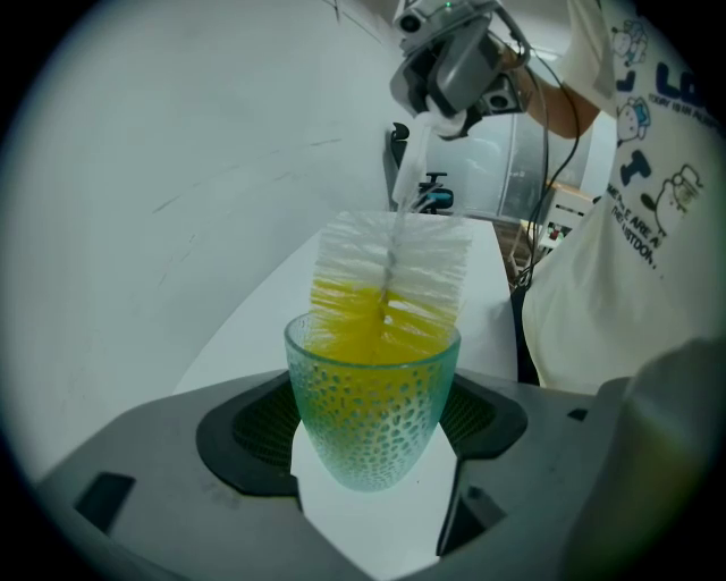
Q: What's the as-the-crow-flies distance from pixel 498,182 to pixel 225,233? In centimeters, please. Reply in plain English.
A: Just about 279 centimetres.
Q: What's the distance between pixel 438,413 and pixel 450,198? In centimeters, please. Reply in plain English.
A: Looks like 183 centimetres.
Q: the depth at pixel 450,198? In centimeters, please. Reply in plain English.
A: Pixel 450,198 sits about 144 centimetres away.
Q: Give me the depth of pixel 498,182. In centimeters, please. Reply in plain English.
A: Depth: 170 centimetres.
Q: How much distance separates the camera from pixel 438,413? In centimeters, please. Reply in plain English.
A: It's about 6 centimetres away.
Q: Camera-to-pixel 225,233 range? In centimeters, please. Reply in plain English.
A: Estimated at 45 centimetres.
